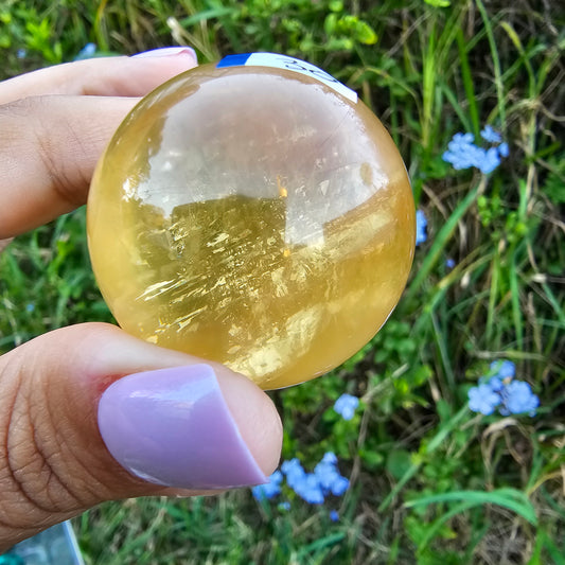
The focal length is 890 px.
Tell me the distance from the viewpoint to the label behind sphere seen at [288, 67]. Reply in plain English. Close to 5.0 in.
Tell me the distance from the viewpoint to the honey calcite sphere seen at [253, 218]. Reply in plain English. Close to 4.5 in.
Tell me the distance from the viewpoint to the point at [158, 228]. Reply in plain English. Close to 4.5 in.
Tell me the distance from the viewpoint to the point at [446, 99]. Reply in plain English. Close to 7.5 in.
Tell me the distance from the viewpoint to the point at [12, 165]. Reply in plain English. Close to 5.8 in.
